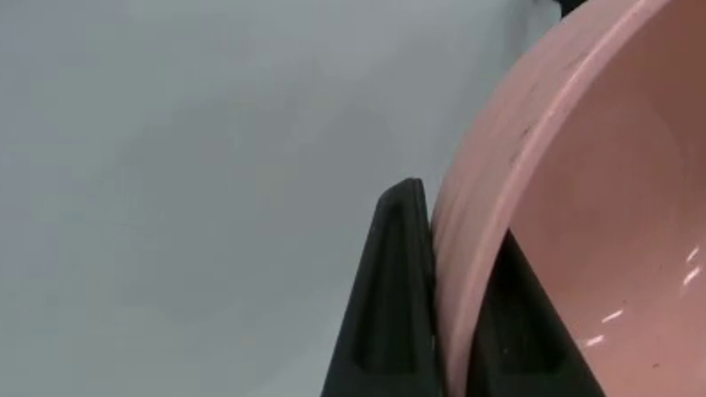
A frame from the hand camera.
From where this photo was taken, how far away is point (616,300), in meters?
0.154 m

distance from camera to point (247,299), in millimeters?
275 mm

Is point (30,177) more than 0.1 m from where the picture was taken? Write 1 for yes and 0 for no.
1

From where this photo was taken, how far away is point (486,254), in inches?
3.1 in

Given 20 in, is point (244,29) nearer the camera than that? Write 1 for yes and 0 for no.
1

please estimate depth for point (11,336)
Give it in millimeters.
229 mm

